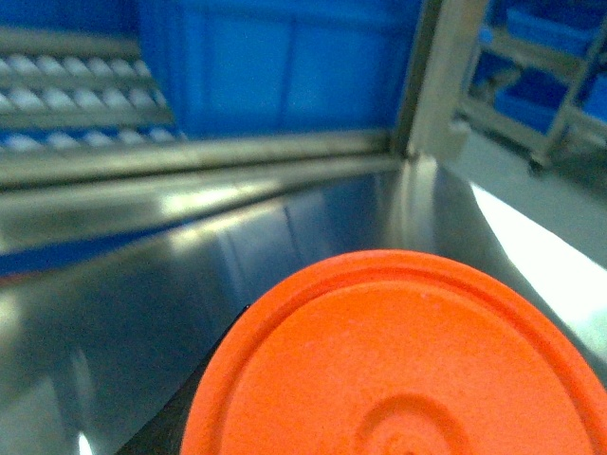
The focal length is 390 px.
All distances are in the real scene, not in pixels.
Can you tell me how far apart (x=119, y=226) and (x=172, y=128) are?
205 mm

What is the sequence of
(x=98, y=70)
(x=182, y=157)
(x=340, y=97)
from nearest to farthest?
(x=182, y=157)
(x=340, y=97)
(x=98, y=70)

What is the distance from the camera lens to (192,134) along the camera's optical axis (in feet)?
1.579

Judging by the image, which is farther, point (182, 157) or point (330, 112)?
point (330, 112)

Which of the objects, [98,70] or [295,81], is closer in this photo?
[295,81]

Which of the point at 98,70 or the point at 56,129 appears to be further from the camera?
the point at 98,70

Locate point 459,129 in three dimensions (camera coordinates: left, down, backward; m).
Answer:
(-0.197, -0.140, -0.500)

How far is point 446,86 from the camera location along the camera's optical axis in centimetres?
48.7

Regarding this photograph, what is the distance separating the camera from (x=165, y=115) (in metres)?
0.579

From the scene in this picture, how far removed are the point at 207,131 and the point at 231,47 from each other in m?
0.105

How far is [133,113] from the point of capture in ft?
1.911

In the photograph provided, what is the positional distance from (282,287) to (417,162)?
0.528 m

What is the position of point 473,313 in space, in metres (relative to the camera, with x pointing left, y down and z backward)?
(-0.030, 0.014, -0.069)

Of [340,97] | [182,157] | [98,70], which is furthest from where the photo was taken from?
[98,70]

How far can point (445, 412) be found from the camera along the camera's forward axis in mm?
72

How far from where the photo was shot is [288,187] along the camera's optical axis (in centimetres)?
48.9

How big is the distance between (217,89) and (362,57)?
0.197 meters

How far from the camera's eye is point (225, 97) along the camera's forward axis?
468 mm

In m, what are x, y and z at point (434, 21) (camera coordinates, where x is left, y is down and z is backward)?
(-0.144, -0.248, -0.437)

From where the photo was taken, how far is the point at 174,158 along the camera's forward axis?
0.430 metres

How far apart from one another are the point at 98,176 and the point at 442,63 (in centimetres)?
41.8

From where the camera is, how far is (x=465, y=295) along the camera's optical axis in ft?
0.227

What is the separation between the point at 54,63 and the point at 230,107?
0.423m
